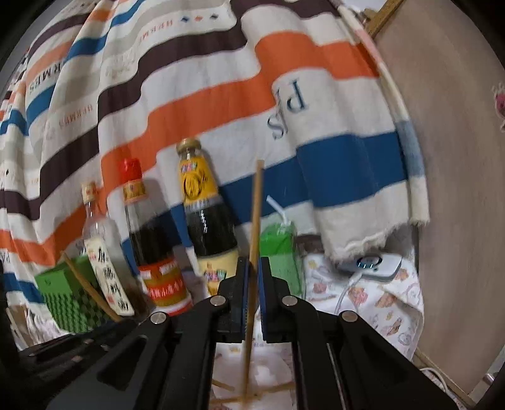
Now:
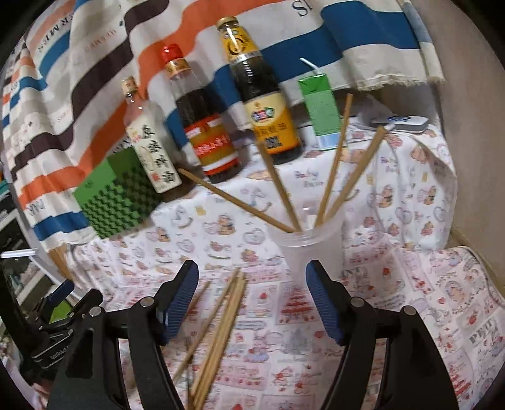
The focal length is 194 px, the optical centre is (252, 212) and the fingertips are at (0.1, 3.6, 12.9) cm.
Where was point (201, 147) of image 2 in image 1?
[153, 290]
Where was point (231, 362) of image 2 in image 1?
out of view
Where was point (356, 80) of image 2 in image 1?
[324, 244]
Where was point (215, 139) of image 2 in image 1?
[166, 285]
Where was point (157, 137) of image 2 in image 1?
[112, 262]
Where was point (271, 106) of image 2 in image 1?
[224, 267]
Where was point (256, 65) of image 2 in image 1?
[211, 216]
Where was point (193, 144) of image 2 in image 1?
[145, 283]
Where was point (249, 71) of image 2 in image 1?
[203, 222]
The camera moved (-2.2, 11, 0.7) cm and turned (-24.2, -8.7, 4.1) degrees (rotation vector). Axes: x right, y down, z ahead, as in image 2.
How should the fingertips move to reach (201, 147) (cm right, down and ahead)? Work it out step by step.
Match in image 1: (153, 290)
Lens distortion: too large to triangulate
Depth by eye ≈ 27.7 cm
Right of the camera ≈ -7.8 cm
Down from the camera ≈ -9.9 cm
From the fingertips = (right, down, depth) − fingertips = (-7.8, -9.9, 27.7) − (0.1, 3.6, 12.9) = (-7.9, -13.5, 14.8) cm
Would closing now pinch that exact spot? no
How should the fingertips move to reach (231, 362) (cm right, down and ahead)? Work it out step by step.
Match in image 1: out of view, so can't triangulate
Depth by eye ≈ 17.9 cm
Right of the camera ≈ -2.5 cm
Down from the camera ≈ 17.8 cm
From the fingertips = (right, down, depth) − fingertips = (-2.5, 17.8, 17.9) − (0.1, 3.6, 12.9) = (-2.6, 14.2, 5.0) cm
Would closing now pinch that exact spot? no
